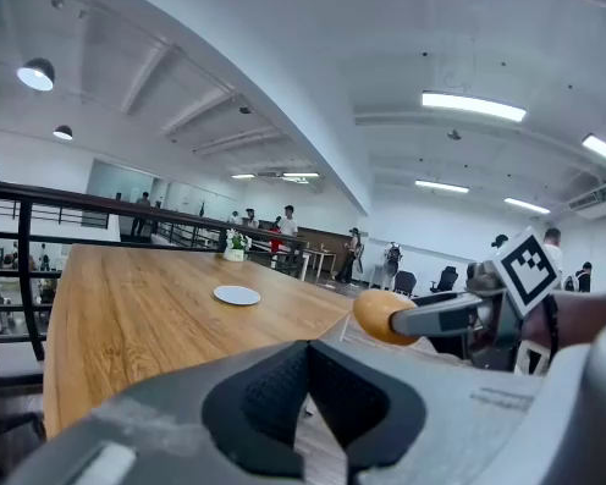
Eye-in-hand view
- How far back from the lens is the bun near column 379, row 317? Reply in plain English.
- Estimated at 0.20 meters.
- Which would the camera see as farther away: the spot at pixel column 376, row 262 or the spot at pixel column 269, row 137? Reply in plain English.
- I'd go with the spot at pixel column 376, row 262.
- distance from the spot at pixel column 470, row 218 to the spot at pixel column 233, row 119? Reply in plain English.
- My estimate is 6.83 meters.
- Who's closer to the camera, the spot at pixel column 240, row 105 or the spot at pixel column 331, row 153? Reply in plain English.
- Should be the spot at pixel column 331, row 153.
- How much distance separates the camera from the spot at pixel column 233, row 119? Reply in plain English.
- 3.92 meters, roughly.
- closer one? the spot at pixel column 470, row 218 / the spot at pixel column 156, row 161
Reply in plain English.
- The spot at pixel column 470, row 218 is the nearer one.
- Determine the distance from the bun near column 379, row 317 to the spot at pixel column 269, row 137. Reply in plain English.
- Just about 5.02 meters.
